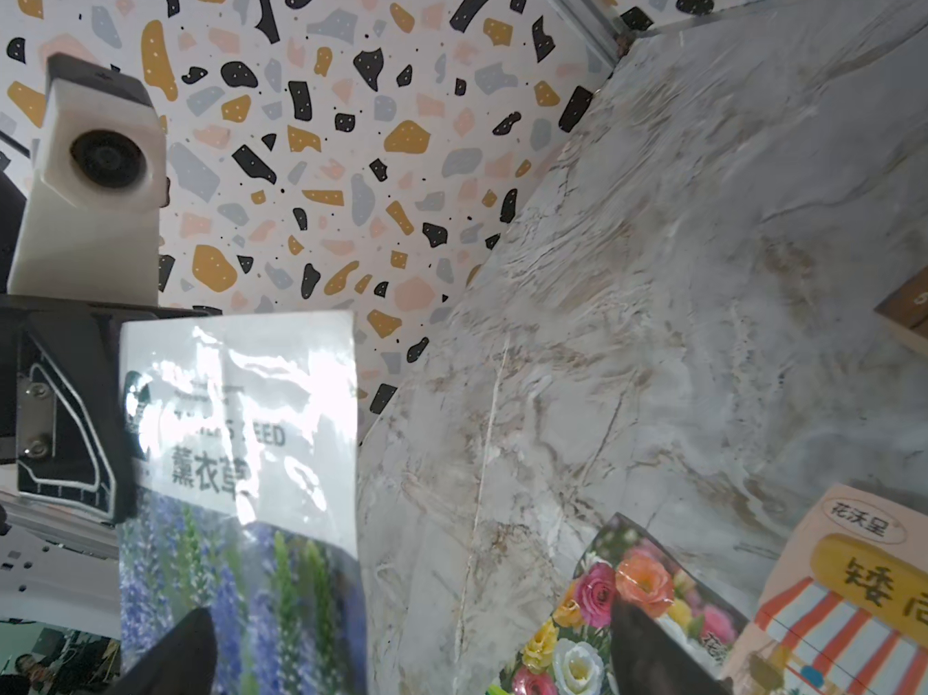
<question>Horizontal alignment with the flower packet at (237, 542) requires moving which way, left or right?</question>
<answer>left</answer>
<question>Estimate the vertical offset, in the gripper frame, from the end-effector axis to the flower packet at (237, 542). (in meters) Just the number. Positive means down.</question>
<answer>-0.009</answer>
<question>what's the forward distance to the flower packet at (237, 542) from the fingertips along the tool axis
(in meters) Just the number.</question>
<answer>0.013</answer>
